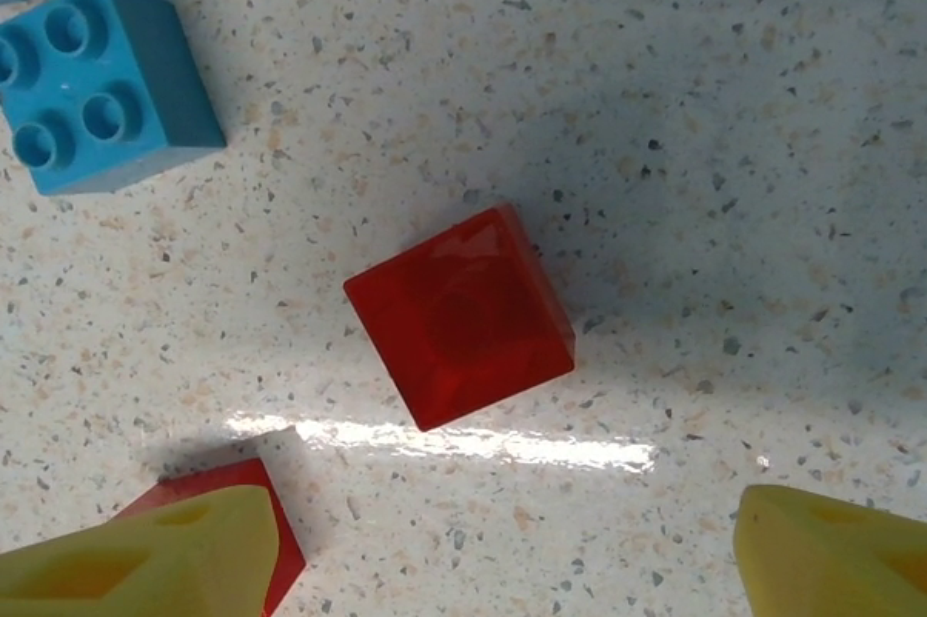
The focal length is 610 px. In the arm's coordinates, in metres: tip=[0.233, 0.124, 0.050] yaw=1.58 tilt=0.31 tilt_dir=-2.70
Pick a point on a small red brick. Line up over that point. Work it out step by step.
Small red brick: pixel (459, 314)
Going straight down, the gripper lands at: (528, 415)
Offset right in the image: about -0.011 m
Offset up in the image: about 0.027 m
Image right, in the arm's axes = (cos(yaw), sin(yaw)) = (cos(1.58), sin(1.58)) = (-0.009, 1.000)
Image up, in the arm's axes = (-sin(yaw), cos(yaw)) = (-1.000, -0.009)
Move = offset right * image right + offset up * image up = -0.011 * (-0.009, 1.000) + 0.027 * (-1.000, -0.009) = (-0.027, -0.011) m
Target = tip + move = (0.233, 0.124) + (-0.027, -0.011) = (0.206, 0.113) m
Distance to move = sqrt((-0.027)^2 + (-0.011)^2) = 0.029 m
Lined up already (within 0.02 m)? 0.029 >= 0.02, so no
